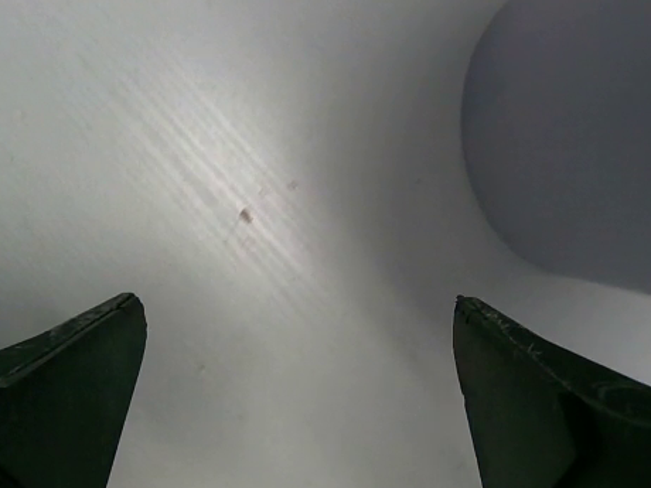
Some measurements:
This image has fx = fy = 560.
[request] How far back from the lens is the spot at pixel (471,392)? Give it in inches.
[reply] 5.1in
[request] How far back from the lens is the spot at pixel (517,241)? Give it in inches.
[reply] 12.3in
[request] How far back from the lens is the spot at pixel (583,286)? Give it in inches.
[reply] 14.3in
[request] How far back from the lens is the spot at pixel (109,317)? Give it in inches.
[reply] 4.9in
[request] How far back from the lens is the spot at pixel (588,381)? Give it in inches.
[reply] 3.4in
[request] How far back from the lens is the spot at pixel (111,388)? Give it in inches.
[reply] 4.9in
